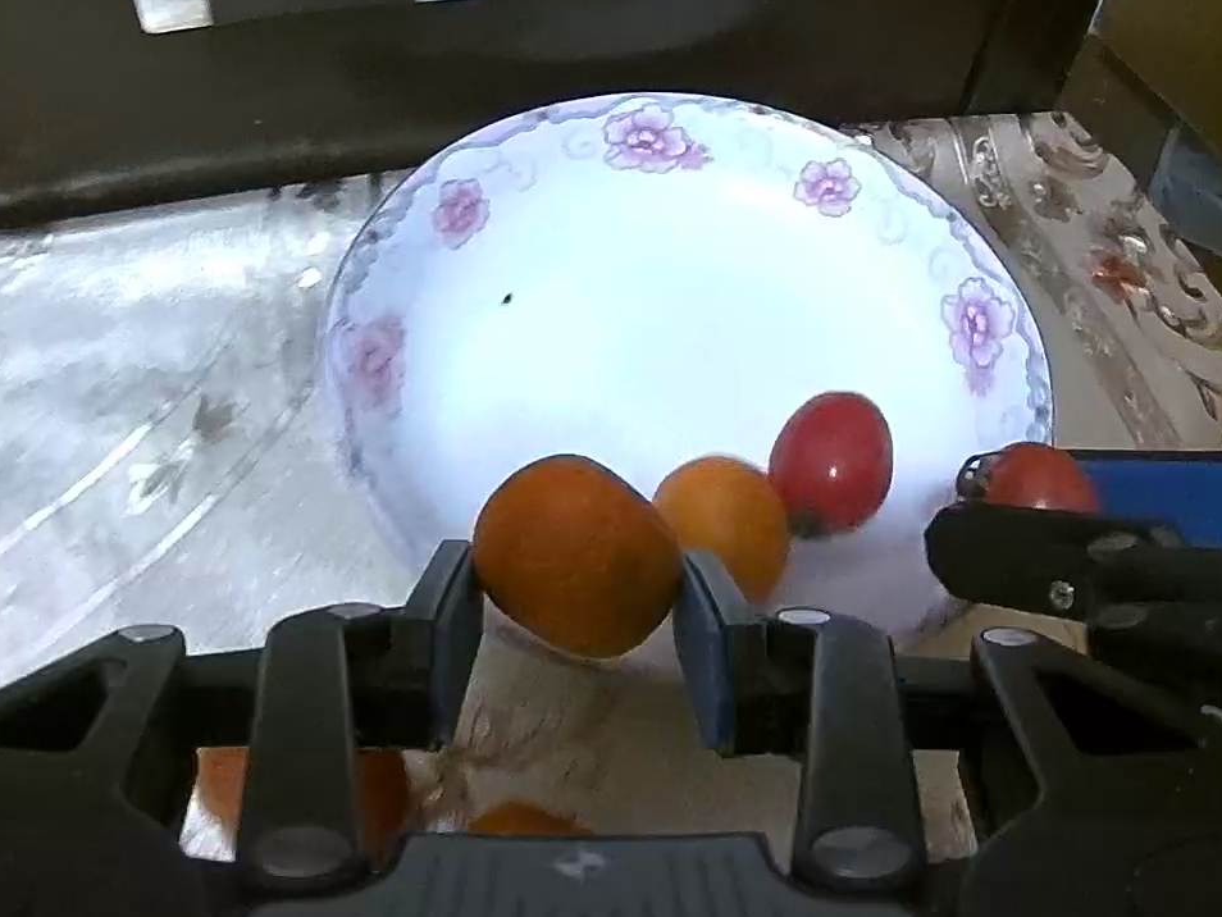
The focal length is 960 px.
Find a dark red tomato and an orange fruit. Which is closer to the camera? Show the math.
Dark red tomato: at (829, 465), depth ≈ 21.1 cm
Orange fruit: at (573, 552), depth ≈ 13.3 cm
Comparison: 13.3 < 21.1
Answer: orange fruit
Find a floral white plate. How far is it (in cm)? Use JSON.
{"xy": [630, 281], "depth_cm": 27.3}
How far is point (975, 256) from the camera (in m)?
0.251
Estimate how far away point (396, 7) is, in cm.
25.3
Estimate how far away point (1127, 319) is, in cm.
28.5
